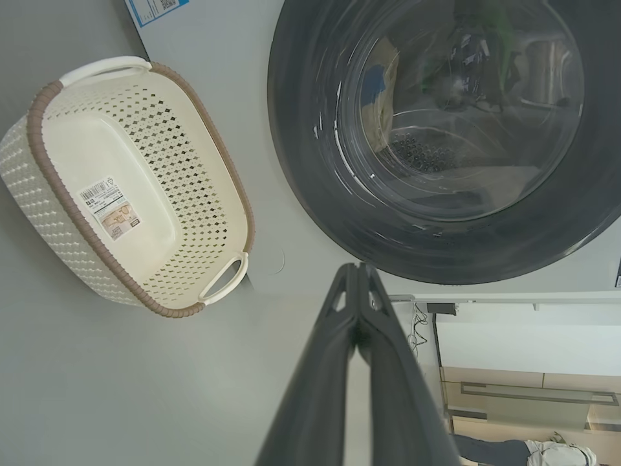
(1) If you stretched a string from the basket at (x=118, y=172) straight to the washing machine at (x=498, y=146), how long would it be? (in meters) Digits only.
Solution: 0.559
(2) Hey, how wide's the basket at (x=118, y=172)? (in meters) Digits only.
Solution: 0.243
